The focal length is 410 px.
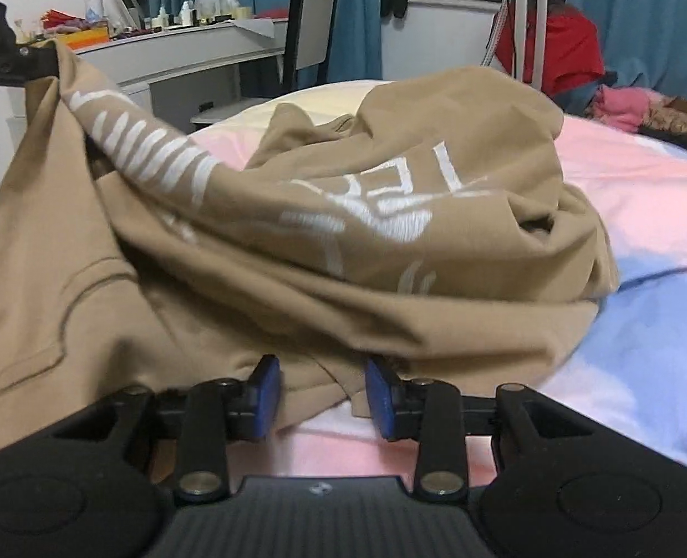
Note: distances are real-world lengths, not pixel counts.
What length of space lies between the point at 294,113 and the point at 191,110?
1.552 m

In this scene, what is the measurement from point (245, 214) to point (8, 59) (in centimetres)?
13.1

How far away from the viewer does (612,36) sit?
1004 millimetres

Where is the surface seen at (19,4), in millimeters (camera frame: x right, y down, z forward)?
(-993, -847, 750)

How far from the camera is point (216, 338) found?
143mm

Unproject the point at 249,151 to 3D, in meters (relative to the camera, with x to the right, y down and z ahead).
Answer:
(-0.090, -0.123, 0.377)

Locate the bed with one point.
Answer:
(676,322)

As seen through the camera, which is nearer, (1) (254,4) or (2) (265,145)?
(2) (265,145)

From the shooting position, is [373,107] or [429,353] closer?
[429,353]

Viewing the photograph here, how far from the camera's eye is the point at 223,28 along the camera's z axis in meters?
1.172

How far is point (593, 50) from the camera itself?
88.2 cm

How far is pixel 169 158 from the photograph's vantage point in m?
0.133

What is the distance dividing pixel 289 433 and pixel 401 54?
1.715 m

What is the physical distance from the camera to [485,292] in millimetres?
146

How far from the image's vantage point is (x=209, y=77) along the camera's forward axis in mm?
1651

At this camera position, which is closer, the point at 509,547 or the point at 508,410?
the point at 509,547

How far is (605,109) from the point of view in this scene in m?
1.004

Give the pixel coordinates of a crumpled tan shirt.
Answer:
[316, 233]

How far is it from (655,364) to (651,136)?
107.5 cm
